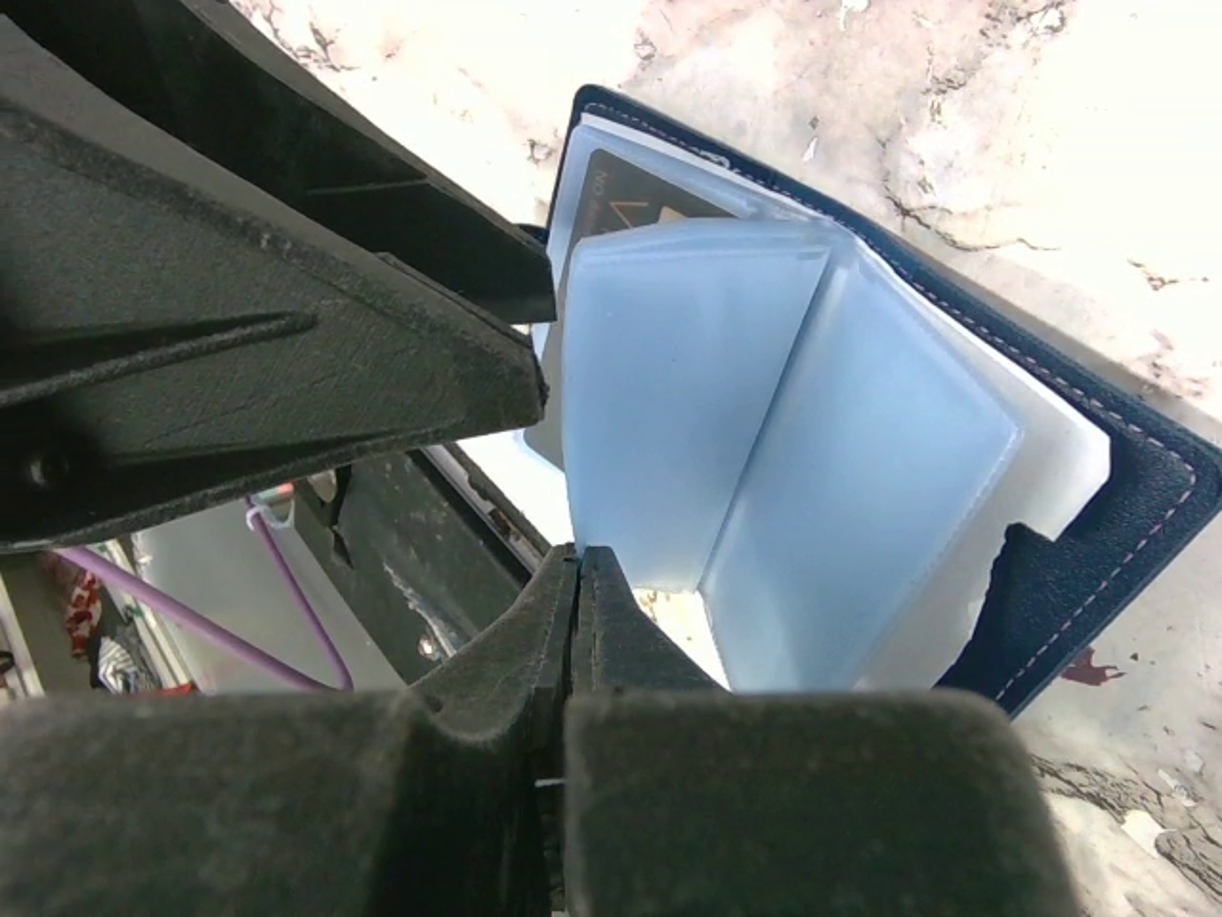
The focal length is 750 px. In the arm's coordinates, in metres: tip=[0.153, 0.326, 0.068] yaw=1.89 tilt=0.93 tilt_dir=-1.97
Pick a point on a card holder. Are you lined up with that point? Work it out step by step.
Card holder: at (1058, 591)
Going straight down, the gripper lands at: (692, 517)
Error right in the image ≈ 0.075 m
Error up in the image ≈ 0.008 m, ignoring height (the point only appears below the landing spot because of the viewpoint)
Image right, in the arm's axes = (cos(yaw), sin(yaw)) = (cos(1.89), sin(1.89)) = (-0.314, 0.949)
Image up, in the arm's axes = (-sin(yaw), cos(yaw)) = (-0.949, -0.314)
Move = error right × image right + error up × image up = 0.075 × (-0.314, 0.949) + 0.008 × (-0.949, -0.314) = (-0.031, 0.069) m
New position = tip + move = (0.153, 0.326) + (-0.031, 0.069) = (0.122, 0.395) m
Length of the move = √((-0.031)² + 0.069²) = 0.076 m
Lined up (within 0.02 m)? 0.076 ≥ 0.02, so no
